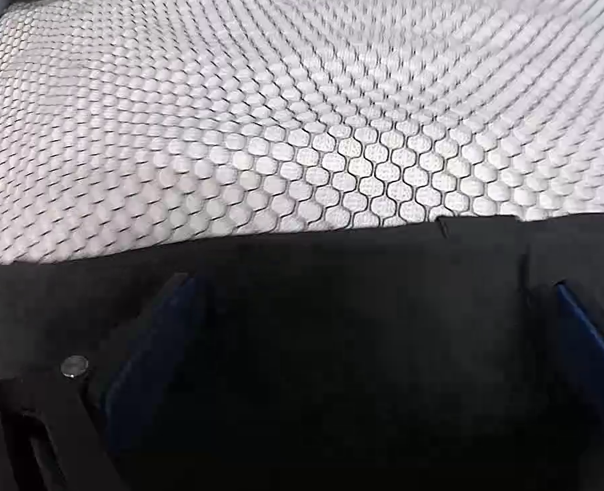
How far back is the spot at pixel column 31, row 76 relative to the spot at pixel column 201, row 451, as seen by the camera? (in inches) approx. 4.2 inches
Does the camera see the spot at pixel column 303, row 477 from a shorter distance than the spot at pixel column 445, row 269? Answer yes or no. yes
How far from the camera would you say the spot at pixel column 215, row 366 is? (in inches) approx. 4.9 inches
i need the depth for the spot at pixel column 355, row 183
(in inches) approx. 5.8 inches
How far back from the lens is the spot at pixel column 235, row 201? (in inches) approx. 5.9 inches
